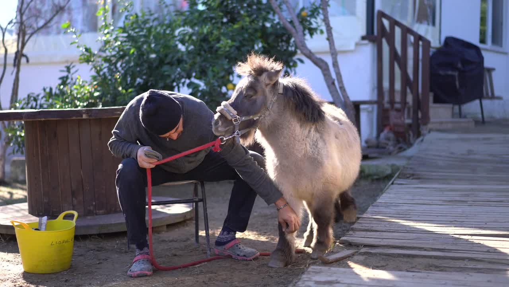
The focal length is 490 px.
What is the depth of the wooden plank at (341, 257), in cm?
289.5
